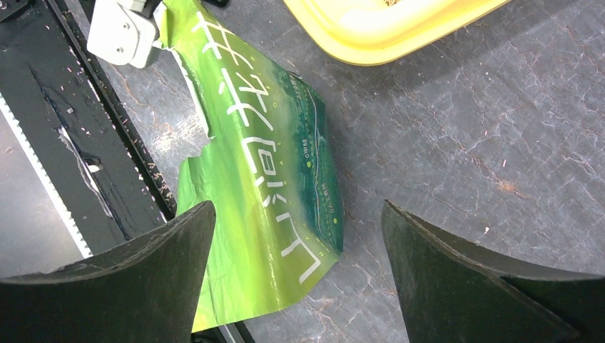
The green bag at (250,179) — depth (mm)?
179 millimeters

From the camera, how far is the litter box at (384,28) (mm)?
270 millimeters

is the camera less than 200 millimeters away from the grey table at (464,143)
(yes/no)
No

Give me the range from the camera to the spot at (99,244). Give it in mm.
405 millimeters

